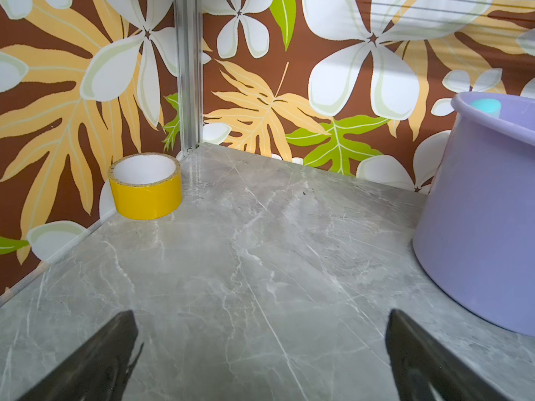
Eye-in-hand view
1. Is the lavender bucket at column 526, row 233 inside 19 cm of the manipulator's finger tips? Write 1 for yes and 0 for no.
0
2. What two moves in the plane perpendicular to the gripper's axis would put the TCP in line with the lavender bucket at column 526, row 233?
right: 21.6 cm, then down: 3.8 cm
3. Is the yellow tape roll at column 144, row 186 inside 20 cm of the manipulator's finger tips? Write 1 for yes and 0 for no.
0
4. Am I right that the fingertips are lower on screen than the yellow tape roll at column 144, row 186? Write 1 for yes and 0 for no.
1
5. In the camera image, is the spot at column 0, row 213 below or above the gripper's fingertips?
above
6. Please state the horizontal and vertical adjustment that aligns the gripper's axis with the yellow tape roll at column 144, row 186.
left: 13.8 cm, then down: 5.6 cm
